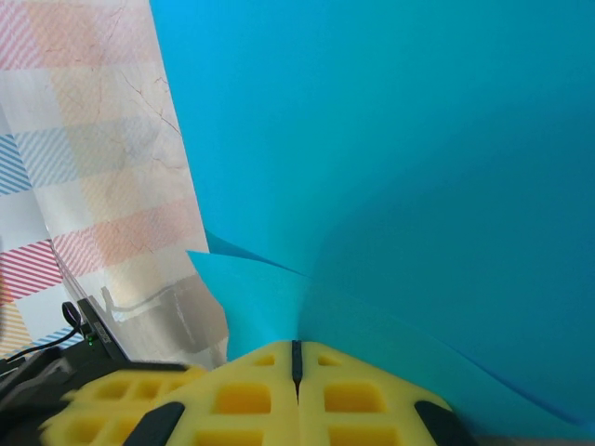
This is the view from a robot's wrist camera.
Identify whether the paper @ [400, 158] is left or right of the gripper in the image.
right
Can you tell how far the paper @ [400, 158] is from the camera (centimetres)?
~5.5 centimeters
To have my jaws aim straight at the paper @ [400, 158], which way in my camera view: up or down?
up
